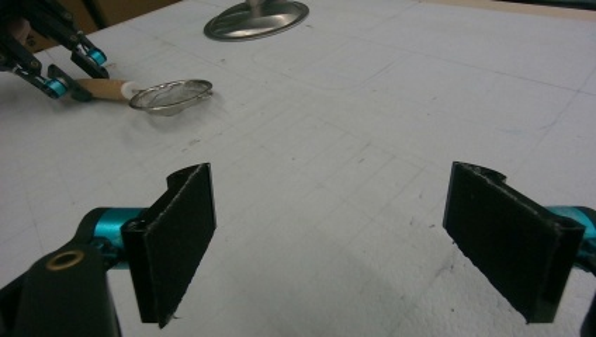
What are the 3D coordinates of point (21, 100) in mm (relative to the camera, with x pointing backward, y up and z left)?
(-343, 77, 312)

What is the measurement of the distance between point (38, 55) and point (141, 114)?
329mm

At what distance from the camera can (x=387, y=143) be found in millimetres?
199

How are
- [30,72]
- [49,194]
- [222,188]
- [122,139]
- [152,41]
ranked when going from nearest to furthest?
[222,188], [49,194], [122,139], [30,72], [152,41]

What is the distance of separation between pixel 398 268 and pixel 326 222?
42 millimetres

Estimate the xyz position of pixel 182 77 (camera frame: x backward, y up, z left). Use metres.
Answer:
(-0.323, 0.096, 0.122)

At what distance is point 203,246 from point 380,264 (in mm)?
84

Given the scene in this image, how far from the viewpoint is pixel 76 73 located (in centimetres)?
38.1

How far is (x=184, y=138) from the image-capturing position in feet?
0.784

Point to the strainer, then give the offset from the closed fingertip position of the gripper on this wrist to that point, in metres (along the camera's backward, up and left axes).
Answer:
[169, 94], offset (-0.184, 0.078, 0.133)

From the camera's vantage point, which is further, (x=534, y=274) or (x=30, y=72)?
(x=30, y=72)

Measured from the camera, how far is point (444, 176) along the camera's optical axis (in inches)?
6.75

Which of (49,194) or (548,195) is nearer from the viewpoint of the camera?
(548,195)

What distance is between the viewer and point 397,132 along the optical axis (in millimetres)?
205

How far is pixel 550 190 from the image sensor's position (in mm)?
154

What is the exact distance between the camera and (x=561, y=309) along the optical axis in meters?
0.115

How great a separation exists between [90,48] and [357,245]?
33.4cm

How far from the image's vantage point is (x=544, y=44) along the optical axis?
10.24 inches
